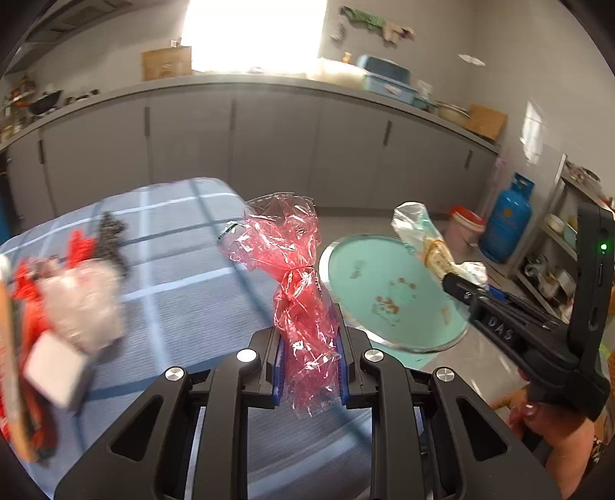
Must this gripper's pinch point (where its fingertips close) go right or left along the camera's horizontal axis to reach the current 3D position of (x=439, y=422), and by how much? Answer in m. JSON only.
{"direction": "right", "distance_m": 0.038}

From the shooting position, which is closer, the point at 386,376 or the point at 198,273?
the point at 386,376

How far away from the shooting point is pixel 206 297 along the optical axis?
22.1cm

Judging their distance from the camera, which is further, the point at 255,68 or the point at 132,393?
the point at 255,68

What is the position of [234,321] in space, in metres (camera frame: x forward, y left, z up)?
(0.205, 0.067, -0.063)

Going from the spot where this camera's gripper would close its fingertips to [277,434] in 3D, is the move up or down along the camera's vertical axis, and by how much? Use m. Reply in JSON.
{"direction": "down", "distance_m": 0.091}

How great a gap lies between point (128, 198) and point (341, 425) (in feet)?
1.579

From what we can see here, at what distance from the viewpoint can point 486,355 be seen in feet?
2.451

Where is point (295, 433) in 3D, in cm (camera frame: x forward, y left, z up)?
(13.1, 0.9, -12.6)

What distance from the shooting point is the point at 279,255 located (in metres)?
0.122

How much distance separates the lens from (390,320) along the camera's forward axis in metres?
0.431

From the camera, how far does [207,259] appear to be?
26.5 cm

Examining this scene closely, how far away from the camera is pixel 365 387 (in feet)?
0.215

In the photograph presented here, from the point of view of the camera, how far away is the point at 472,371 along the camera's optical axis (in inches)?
27.18

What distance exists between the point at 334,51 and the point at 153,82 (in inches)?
48.38

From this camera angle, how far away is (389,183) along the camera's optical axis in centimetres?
137.9

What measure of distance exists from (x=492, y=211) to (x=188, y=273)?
72.71 inches

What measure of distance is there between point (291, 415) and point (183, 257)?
0.213 m

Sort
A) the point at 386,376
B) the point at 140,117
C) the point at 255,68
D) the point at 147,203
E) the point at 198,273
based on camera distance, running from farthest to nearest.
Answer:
the point at 255,68, the point at 140,117, the point at 147,203, the point at 198,273, the point at 386,376

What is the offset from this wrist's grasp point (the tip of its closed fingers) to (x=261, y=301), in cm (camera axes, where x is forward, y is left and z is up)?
(9.8, 4.6, -1.3)

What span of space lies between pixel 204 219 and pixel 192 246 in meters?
0.072

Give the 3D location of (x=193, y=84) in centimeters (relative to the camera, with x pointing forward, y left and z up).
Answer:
(76.8, 50.8, 75.3)

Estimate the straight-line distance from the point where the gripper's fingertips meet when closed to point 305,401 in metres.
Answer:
0.052

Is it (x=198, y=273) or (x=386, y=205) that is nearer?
(x=198, y=273)

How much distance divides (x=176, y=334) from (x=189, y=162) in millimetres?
1076

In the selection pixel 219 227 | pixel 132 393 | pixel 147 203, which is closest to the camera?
pixel 132 393

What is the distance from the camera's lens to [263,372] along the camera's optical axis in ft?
0.234
